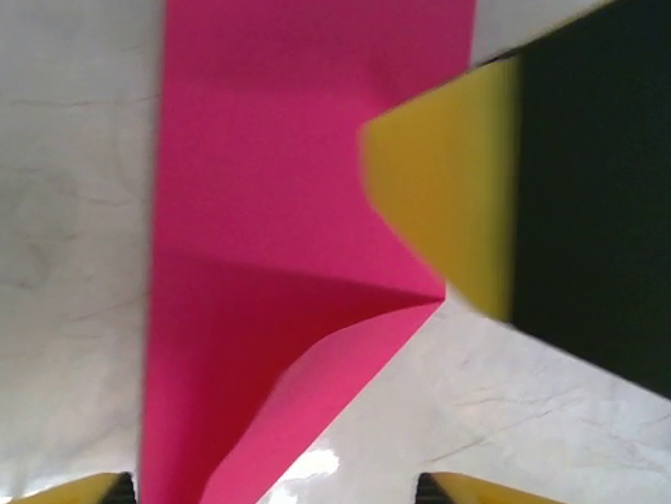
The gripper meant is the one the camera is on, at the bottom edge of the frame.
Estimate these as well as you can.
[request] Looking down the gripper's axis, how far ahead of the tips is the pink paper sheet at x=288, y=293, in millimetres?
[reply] Around 73 millimetres
